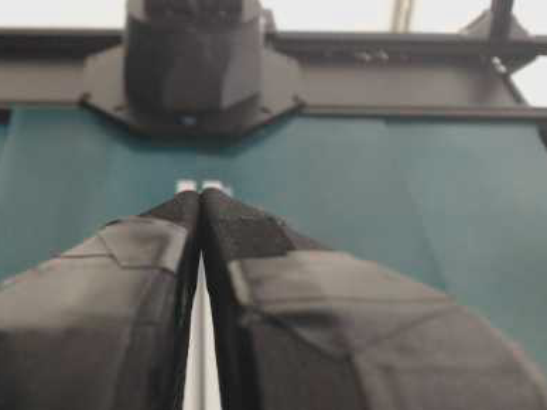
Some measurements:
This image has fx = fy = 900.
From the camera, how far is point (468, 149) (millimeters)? 683 millimeters
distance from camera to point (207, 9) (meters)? 0.620 meters
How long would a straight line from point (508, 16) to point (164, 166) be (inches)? 14.0 inches
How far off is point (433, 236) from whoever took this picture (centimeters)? 58.1 centimeters
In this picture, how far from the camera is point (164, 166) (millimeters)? 610 millimeters
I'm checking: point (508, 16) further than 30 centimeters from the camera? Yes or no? yes
